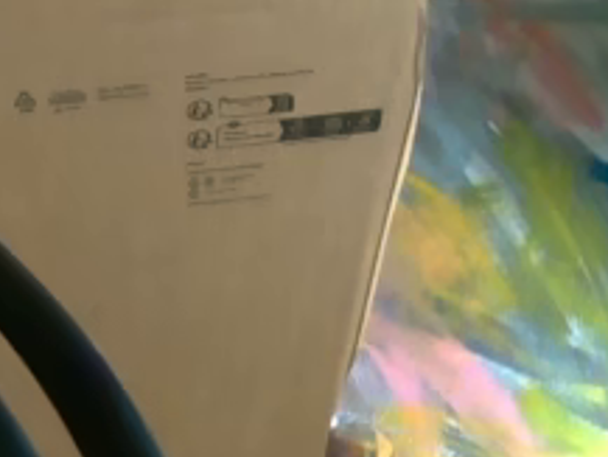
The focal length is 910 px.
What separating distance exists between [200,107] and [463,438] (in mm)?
714

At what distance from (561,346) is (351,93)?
76.0 cm

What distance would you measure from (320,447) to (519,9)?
1038 millimetres

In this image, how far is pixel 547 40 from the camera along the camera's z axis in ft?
5.327

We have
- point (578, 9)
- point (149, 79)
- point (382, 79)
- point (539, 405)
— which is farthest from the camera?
point (578, 9)

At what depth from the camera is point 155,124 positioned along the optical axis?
0.547 metres

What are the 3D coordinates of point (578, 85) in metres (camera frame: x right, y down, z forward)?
(0.439, -0.230, 1.553)

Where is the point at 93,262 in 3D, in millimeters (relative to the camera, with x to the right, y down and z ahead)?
(-147, 24, 624)

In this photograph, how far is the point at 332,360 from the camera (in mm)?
785

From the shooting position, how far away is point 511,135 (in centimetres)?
146.6

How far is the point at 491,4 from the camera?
1681mm

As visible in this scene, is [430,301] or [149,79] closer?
[149,79]

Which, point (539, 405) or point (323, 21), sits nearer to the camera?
point (323, 21)

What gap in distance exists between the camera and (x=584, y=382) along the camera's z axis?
3.903 ft

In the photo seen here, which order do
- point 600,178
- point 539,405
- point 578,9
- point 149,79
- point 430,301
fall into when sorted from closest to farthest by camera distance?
point 149,79 < point 539,405 < point 430,301 < point 600,178 < point 578,9

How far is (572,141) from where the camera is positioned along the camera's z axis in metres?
1.465

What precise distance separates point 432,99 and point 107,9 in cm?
107.8

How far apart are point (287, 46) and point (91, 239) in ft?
0.626

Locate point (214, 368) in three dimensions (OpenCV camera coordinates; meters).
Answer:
(-0.076, 0.117, 0.753)

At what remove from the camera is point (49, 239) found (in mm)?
596

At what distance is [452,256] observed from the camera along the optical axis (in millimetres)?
1306

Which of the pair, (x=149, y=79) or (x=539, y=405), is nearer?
(x=149, y=79)

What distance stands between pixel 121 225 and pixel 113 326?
4.45 inches
